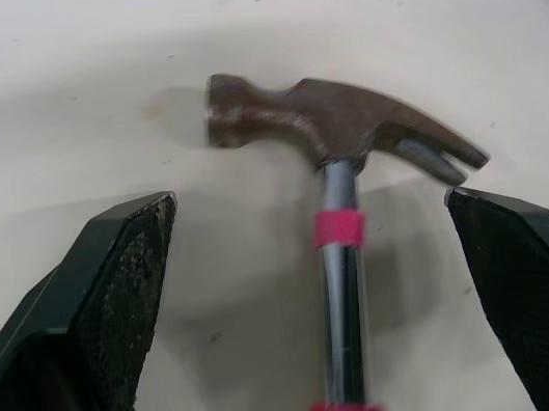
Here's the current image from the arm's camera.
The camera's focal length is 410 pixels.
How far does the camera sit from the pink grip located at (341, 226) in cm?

9.2

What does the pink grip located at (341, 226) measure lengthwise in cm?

1.1

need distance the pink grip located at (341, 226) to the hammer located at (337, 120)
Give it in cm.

2.8

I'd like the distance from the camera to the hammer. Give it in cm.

10.5

